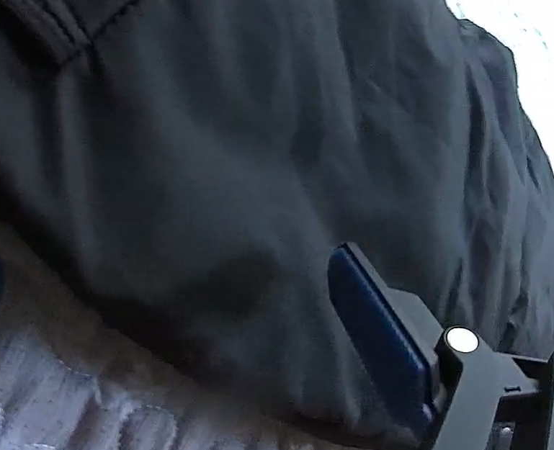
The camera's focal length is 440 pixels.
[request] What's the camera depth reading for the pants at (163, 64)?
[reply] roughly 0.107 m
[request] Report the depth value at the spot at pixel (511, 137).
[reply] roughly 0.228 m
[request] From where this photo was taken, how far away is the spot at pixel (33, 158)?
[reply] roughly 0.088 m
